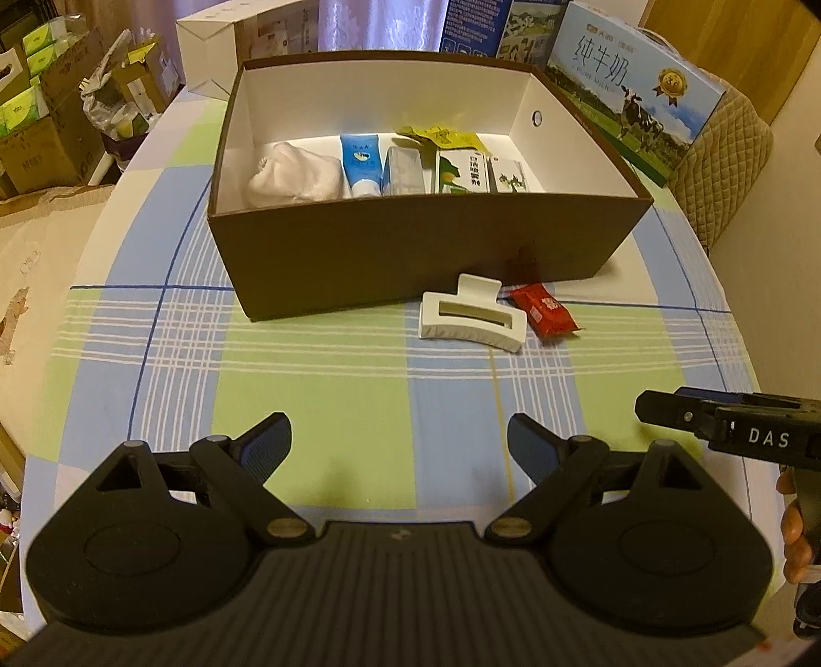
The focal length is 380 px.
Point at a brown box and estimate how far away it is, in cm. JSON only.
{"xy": [410, 256], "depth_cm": 27.3}
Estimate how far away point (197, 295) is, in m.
0.31
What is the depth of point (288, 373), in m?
0.28
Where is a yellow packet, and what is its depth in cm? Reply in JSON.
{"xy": [441, 136], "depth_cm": 40.1}
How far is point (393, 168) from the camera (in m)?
0.33
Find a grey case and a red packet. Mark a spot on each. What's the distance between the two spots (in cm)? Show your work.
Grey case: at (403, 171), depth ≈ 32.5 cm
Red packet: at (543, 310), depth ≈ 31.5 cm
Difference in the image plane ≈ 17.4 cm
Depth difference = 32.5 - 31.5 = 1.0 cm
Total distance = sqrt(difference in the image plane^2 + depth difference^2) = sqrt(17.4^2 + 1.0^2) = 17.4 cm
